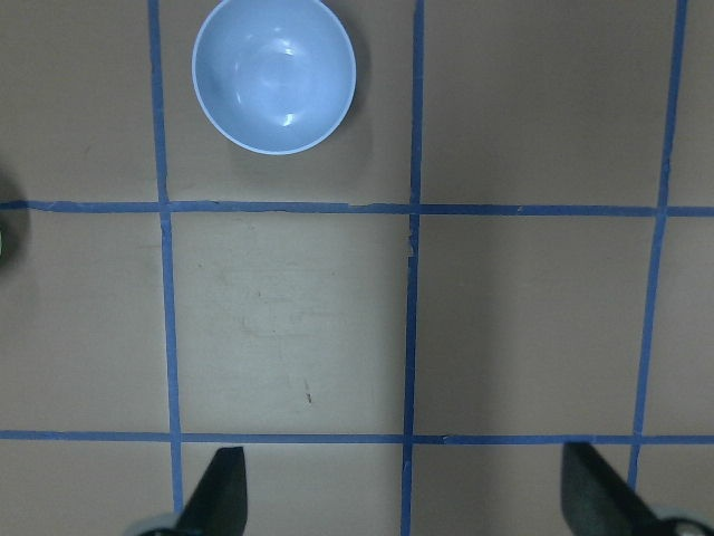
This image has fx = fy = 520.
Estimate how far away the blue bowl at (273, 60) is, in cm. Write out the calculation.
True size: about 13.4 cm
Edge pixels: (193, 77), (355, 77)
Size in pixels = 355 - 193 = 162 px
Depth = focal length * true size / size in pixels = 520 * 13.4 / 162 = 43.0 cm
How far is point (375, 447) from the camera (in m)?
0.542
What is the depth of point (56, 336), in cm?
51.9
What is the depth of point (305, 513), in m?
0.554
